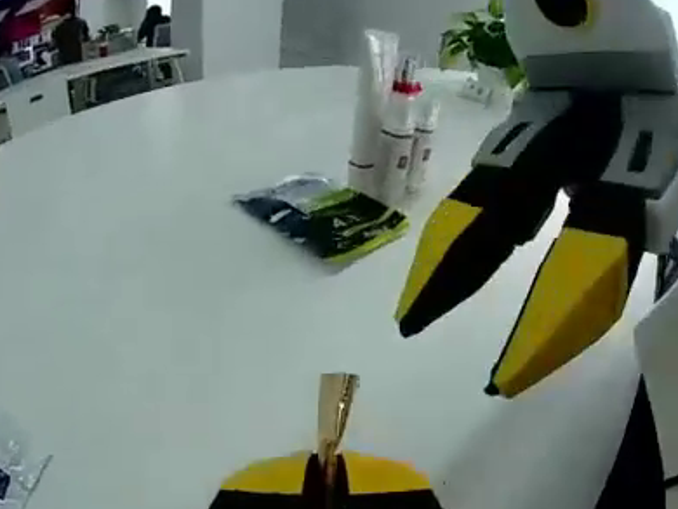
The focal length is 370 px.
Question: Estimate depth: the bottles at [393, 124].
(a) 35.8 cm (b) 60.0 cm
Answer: (a)

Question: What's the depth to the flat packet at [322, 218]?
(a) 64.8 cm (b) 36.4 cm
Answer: (b)

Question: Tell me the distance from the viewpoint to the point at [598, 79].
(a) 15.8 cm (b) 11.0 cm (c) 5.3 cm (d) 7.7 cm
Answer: (b)

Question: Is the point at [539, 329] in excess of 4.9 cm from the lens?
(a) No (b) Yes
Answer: (b)

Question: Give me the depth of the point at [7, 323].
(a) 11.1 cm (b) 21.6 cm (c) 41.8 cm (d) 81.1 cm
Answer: (b)

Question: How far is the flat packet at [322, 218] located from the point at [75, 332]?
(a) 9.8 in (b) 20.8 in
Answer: (a)

